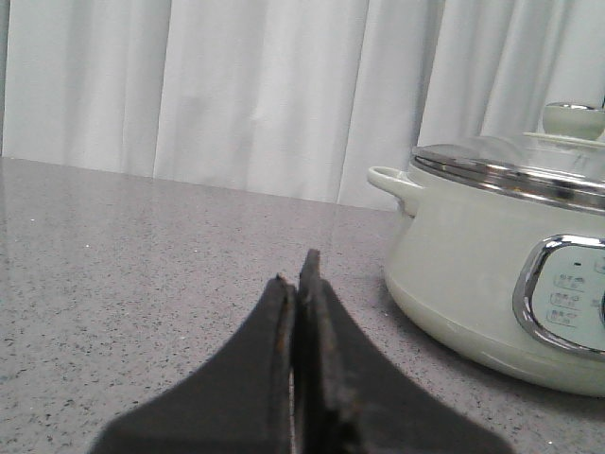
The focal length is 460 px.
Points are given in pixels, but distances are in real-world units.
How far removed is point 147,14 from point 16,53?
0.22m

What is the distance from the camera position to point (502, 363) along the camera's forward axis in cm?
31.3

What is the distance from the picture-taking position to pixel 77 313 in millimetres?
339

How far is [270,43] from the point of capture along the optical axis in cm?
73.8

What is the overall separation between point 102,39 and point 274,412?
2.607ft

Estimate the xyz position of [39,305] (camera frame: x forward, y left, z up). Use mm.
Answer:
(341, 193, -73)

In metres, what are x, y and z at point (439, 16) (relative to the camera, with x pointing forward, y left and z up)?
(0.727, -0.211, 0.295)

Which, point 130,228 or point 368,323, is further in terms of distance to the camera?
point 130,228

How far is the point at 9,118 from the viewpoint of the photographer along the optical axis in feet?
2.53

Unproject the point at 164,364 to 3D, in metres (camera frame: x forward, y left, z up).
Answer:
(0.294, 0.088, -0.100)

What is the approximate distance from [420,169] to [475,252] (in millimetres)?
87

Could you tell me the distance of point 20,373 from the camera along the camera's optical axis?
26.8 cm

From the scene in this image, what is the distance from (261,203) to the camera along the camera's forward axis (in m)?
0.73

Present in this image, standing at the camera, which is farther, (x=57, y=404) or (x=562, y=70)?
(x=562, y=70)

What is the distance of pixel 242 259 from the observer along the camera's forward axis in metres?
0.49

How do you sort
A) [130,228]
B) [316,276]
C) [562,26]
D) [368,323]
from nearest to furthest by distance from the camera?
[316,276]
[368,323]
[130,228]
[562,26]

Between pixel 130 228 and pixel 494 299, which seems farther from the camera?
pixel 130 228

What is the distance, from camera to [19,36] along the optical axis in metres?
0.73

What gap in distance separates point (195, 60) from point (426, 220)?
53.2 cm

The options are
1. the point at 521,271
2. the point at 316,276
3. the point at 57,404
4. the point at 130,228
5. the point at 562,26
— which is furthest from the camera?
the point at 562,26

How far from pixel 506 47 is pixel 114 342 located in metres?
0.69

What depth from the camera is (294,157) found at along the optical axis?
789 mm

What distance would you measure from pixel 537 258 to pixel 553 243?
0.043 feet
